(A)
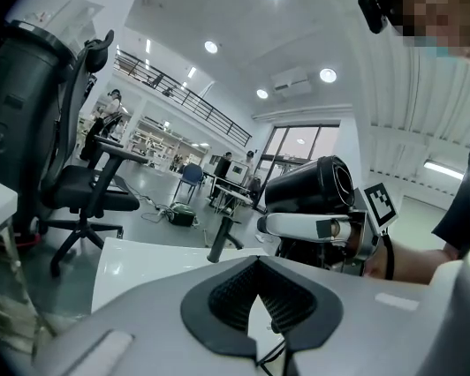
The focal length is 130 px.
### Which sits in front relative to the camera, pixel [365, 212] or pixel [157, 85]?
pixel [365, 212]

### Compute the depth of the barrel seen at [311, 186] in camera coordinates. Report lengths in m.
0.13 metres

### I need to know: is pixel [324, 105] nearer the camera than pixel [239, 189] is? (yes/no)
no

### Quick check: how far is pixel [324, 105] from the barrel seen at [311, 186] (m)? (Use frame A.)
5.69 metres

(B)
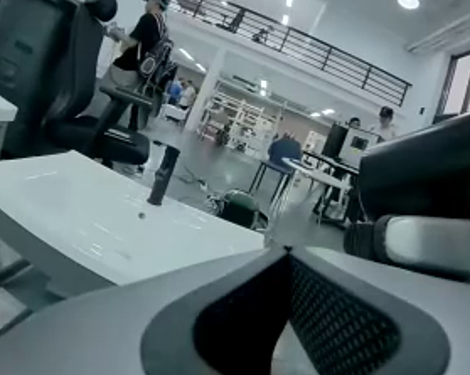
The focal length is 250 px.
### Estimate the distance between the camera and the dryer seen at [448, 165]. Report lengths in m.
0.11 metres

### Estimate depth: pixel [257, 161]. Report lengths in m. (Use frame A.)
6.33 metres

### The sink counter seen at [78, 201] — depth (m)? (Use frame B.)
0.62 metres

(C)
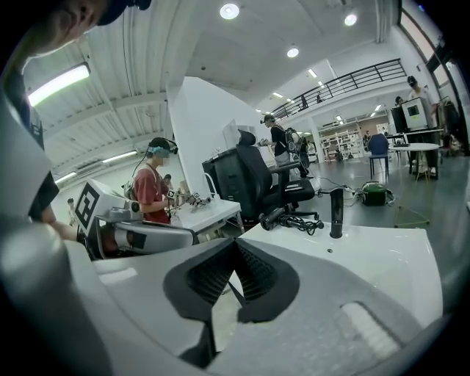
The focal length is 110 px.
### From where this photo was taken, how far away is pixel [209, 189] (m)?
1.55 metres

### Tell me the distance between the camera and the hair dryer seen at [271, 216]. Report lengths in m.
0.48 metres

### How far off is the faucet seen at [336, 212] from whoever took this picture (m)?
0.27 metres

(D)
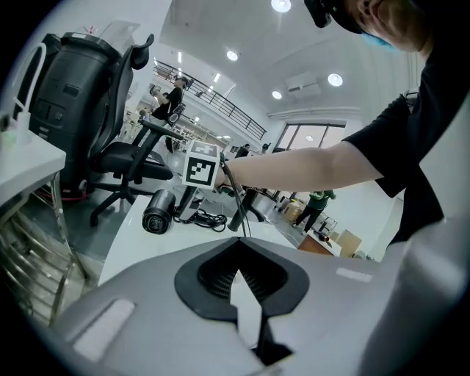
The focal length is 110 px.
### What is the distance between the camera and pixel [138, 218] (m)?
0.22 metres

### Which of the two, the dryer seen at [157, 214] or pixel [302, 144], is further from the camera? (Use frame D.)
pixel [302, 144]

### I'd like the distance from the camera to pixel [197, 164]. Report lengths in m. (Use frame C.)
1.49 metres

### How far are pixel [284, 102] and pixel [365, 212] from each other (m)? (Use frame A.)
6.64 metres

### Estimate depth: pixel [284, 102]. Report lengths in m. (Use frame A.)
5.12 metres

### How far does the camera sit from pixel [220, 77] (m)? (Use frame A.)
4.94 metres

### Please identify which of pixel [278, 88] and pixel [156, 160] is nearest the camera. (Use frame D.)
pixel [156, 160]

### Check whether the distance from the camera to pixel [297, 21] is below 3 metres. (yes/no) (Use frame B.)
no

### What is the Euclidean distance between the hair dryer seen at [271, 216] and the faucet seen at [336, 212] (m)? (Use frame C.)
0.26 metres

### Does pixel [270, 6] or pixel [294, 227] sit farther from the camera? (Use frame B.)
pixel [270, 6]

